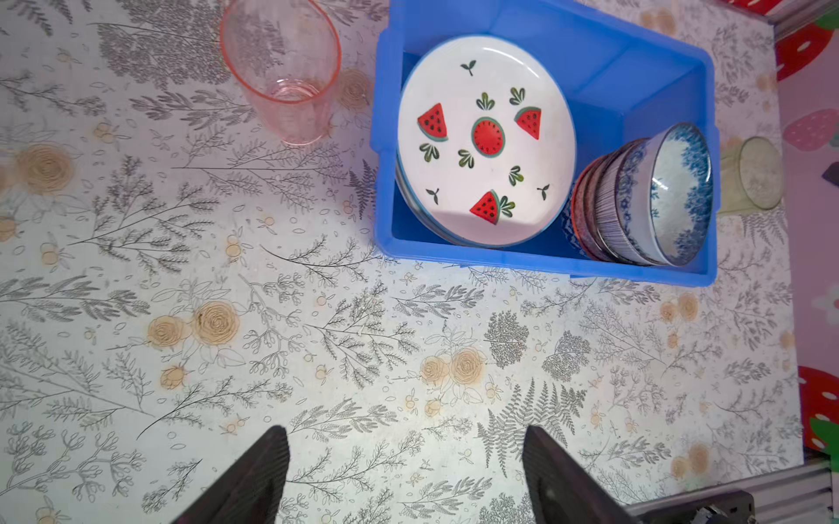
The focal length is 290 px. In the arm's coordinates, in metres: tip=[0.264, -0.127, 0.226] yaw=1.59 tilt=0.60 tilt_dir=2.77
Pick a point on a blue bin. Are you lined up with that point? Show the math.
Blue bin: pixel (500, 260)
Going straight down, the gripper lands at: (351, 346)
Offset right in the picture ≈ 0.113 m
Offset up in the picture ≈ 0.074 m
Picture right, in the arm's axes = (cos(yaw), sin(yaw)) = (cos(1.59), sin(1.59)) = (-0.019, 1.000)
Picture up, in the arm's axes = (-sin(yaw), cos(yaw)) = (-1.000, -0.019)
Move = offset right · picture right + offset up · picture up = 0.113 · (-0.019, 1.000) + 0.074 · (-1.000, -0.019) = (-0.076, 0.112) m
New position = tip + move = (0.264, -0.127) + (-0.076, 0.112) = (0.188, -0.015) m
Length of the move = √((-0.076)² + 0.112²) = 0.135 m
Lined up (within 0.02 m)? 0.135 ≥ 0.02, so no
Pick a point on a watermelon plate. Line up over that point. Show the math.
Watermelon plate: pixel (485, 141)
Going straight down, the gripper lands at: (351, 346)
Offset right in the picture ≈ 0.138 m
Offset up in the picture ≈ 0.203 m
Picture right, in the arm's axes = (cos(yaw), sin(yaw)) = (cos(1.59), sin(1.59)) = (-0.019, 1.000)
Picture up, in the arm's axes = (-sin(yaw), cos(yaw)) = (-1.000, -0.019)
Move = offset right · picture right + offset up · picture up = 0.138 · (-0.019, 1.000) + 0.203 · (-1.000, -0.019) = (-0.206, 0.134) m
New position = tip + move = (0.264, -0.127) + (-0.206, 0.134) = (0.058, 0.007) m
Length of the move = √((-0.206)² + 0.134²) = 0.246 m
Lined up already (within 0.02 m)? 0.246 ≥ 0.02, so no
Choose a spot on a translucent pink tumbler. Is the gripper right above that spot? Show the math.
Translucent pink tumbler: pixel (281, 68)
Going straight down, the gripper lands at: (351, 346)
Offset right in the picture ≈ -0.074 m
Offset up in the picture ≈ 0.266 m
Picture right, in the arm's axes = (cos(yaw), sin(yaw)) = (cos(1.59), sin(1.59)) = (-0.019, 1.000)
Picture up, in the arm's axes = (-sin(yaw), cos(yaw)) = (-1.000, -0.019)
Move = offset right · picture right + offset up · picture up = -0.074 · (-0.019, 1.000) + 0.266 · (-1.000, -0.019) = (-0.265, -0.079) m
New position = tip + move = (0.264, -0.127) + (-0.265, -0.079) = (-0.001, -0.206) m
Length of the move = √((-0.265)² + (-0.079)²) = 0.277 m
Lined up (within 0.02 m)? 0.277 ≥ 0.02, so no
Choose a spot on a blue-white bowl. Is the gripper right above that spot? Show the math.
Blue-white bowl: pixel (672, 190)
Going straight down, the gripper lands at: (351, 346)
Offset right in the picture ≈ 0.319 m
Offset up in the picture ≈ 0.148 m
Picture right, in the arm's axes = (cos(yaw), sin(yaw)) = (cos(1.59), sin(1.59)) = (-0.019, 1.000)
Picture up, in the arm's axes = (-sin(yaw), cos(yaw)) = (-1.000, -0.019)
Move = offset right · picture right + offset up · picture up = 0.319 · (-0.019, 1.000) + 0.148 · (-1.000, -0.019) = (-0.154, 0.316) m
New position = tip + move = (0.264, -0.127) + (-0.154, 0.316) = (0.110, 0.189) m
Length of the move = √((-0.154)² + 0.316²) = 0.352 m
Lined up (within 0.02 m)? 0.352 ≥ 0.02, so no
